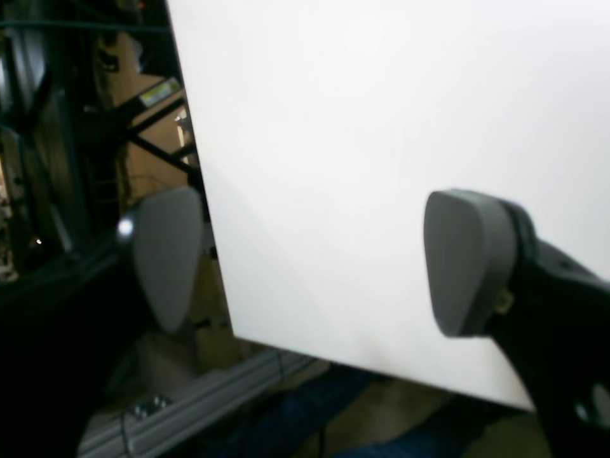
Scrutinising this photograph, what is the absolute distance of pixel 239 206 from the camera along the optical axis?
0.349m

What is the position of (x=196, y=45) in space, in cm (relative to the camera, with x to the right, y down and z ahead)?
(-11.8, -20.0, 38.1)

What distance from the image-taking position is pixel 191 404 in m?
0.518

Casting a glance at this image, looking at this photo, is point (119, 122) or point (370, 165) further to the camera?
point (119, 122)

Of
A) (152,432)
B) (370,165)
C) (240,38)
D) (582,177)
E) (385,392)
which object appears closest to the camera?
(582,177)

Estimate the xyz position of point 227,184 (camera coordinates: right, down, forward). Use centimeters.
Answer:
(-8.1, -4.6, 36.5)

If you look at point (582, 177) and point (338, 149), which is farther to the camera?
point (338, 149)

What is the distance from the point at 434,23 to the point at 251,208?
0.214 metres

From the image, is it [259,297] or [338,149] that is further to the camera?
[259,297]

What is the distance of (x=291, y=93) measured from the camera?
0.876 feet

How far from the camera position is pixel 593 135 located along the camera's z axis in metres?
0.136

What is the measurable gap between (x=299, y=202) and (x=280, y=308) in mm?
104

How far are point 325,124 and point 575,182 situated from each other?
153 millimetres

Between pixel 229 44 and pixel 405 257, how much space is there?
262 mm

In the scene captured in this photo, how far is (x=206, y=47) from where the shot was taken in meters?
0.363

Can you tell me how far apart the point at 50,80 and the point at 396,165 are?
46.1cm

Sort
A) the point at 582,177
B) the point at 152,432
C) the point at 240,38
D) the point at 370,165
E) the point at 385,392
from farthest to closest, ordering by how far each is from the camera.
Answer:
the point at 385,392 → the point at 152,432 → the point at 240,38 → the point at 370,165 → the point at 582,177

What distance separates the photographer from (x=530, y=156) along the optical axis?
0.503 ft

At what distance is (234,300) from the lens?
1.280 ft

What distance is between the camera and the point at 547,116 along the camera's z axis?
147 mm

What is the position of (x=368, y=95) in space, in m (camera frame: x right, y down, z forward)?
(0.039, -0.083, 0.214)

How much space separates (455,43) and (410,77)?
28 mm

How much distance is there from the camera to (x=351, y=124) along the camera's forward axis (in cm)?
22.7
